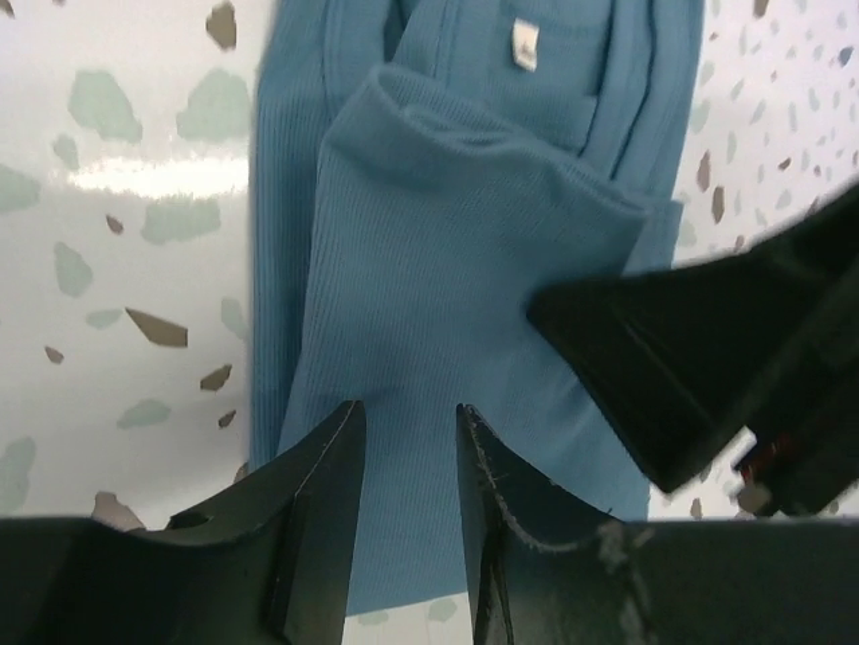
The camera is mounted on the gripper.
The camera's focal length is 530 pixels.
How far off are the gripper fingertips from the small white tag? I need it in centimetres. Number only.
15.5

